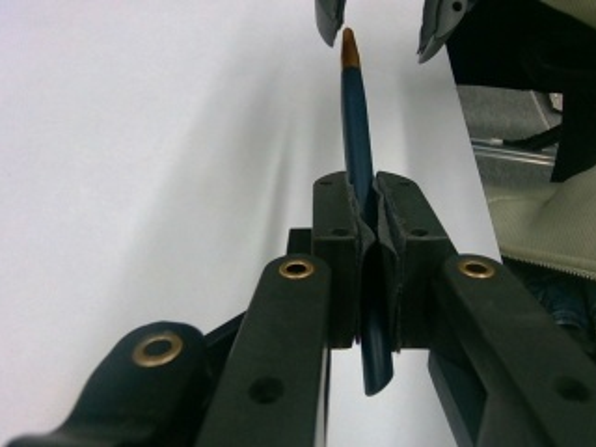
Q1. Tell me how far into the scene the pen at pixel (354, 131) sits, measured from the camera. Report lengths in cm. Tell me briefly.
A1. The distance between the lens and the pen at pixel (354, 131) is 13.3 cm.

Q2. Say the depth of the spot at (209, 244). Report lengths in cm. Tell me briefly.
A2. In camera coordinates, the spot at (209, 244) has a depth of 21.0 cm.

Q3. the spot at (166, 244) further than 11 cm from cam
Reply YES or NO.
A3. YES

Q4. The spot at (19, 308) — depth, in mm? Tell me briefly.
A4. The z-distance from the camera to the spot at (19, 308) is 185 mm.

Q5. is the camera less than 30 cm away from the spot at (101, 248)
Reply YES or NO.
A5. YES

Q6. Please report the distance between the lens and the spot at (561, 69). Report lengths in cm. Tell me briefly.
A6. From the lens, the spot at (561, 69) is about 35.2 cm away.

